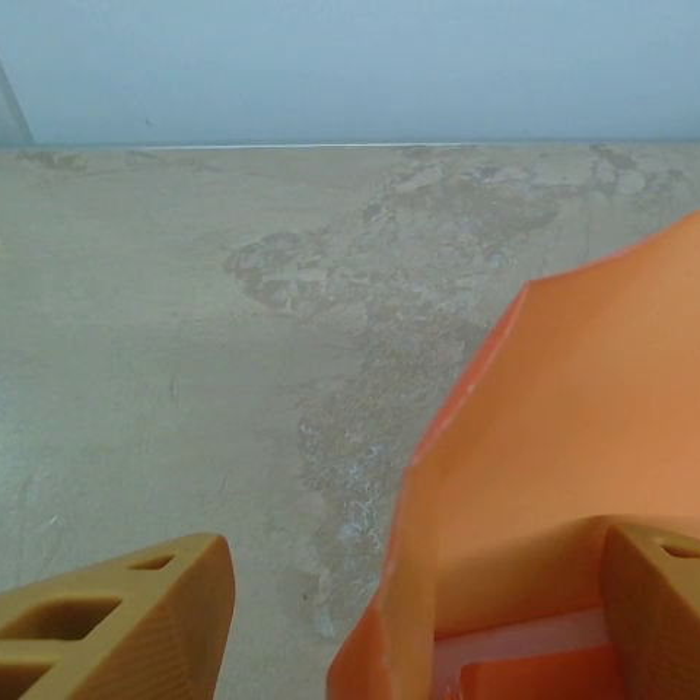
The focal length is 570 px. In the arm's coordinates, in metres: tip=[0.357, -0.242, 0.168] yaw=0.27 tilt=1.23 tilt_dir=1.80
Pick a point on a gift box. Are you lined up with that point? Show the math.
Gift box: at (524, 635)
Where the gripper would land if it went straight down: (413, 553)
Gap right in the image ≈ 0.018 m
Gap up in the image ≈ -0.011 m
Image right, in the arm's axes = (cos(yaw), sin(yaw)) = (cos(0.27), sin(0.27)) = (0.964, 0.267)
Image up, in the arm's axes = (-sin(yaw), cos(yaw)) = (-0.267, 0.964)
Move = gap right × image right + gap up × image up = 0.018 × (0.964, 0.267) + (-0.011) × (-0.267, 0.964) = (0.020, -0.006) m
Target = tip + move = (0.357, -0.242) + (0.020, -0.006) = (0.377, -0.248) m
Length of the move = √(0.020² + (-0.006)²) = 0.021 m
Lined up (within 0.02 m)? 0.021 ≥ 0.02, so no
